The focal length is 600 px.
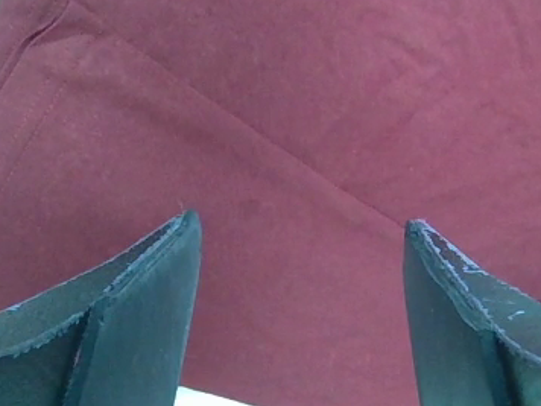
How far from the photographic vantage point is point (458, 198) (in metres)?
0.391

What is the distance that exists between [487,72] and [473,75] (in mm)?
13

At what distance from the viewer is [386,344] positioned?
38.8 cm

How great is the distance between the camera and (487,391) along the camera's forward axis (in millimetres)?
73

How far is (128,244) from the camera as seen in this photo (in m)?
0.296

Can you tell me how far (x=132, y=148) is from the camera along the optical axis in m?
0.284

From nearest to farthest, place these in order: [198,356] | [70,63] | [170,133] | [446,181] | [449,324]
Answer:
[449,324] → [70,63] → [170,133] → [198,356] → [446,181]

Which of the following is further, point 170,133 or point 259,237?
point 259,237

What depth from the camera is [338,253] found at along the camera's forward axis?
354 millimetres

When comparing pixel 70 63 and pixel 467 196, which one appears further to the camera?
pixel 467 196

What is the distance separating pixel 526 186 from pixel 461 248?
2.87 inches

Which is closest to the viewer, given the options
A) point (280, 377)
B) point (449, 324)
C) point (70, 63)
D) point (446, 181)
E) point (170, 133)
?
point (449, 324)

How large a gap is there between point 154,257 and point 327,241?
0.788 ft

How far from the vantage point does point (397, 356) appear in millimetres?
394

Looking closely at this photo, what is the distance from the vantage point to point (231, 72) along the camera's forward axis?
300mm

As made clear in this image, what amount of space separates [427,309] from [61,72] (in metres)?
0.204

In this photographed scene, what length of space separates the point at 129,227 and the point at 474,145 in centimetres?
23.1

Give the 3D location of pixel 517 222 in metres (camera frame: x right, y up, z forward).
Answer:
(0.181, -0.015, 0.424)

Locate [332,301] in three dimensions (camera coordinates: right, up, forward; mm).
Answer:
(37, -59, 359)

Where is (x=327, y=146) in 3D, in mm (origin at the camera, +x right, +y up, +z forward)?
(33, 32, 335)

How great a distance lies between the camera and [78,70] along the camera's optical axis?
26.4cm

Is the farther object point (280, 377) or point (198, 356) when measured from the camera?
point (280, 377)

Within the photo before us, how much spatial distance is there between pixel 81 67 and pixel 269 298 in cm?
15.8
